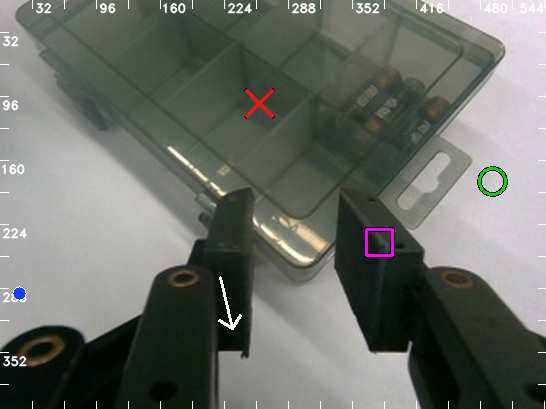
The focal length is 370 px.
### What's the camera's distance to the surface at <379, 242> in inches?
3.1 inches

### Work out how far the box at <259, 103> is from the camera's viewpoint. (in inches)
8.4 inches

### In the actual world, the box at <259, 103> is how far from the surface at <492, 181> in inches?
5.1 inches

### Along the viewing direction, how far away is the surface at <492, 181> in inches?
7.4 inches

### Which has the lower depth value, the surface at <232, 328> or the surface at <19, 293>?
The surface at <232, 328>

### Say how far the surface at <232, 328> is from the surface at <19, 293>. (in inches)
6.4 inches

